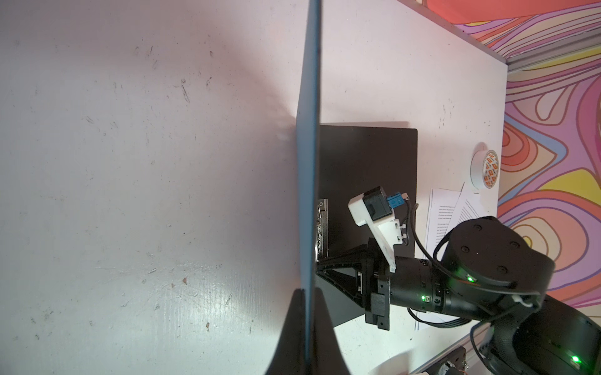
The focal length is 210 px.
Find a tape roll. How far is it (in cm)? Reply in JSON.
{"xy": [485, 160], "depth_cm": 51.8}
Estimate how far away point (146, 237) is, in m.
0.220
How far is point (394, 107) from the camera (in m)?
0.385
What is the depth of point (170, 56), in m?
0.221
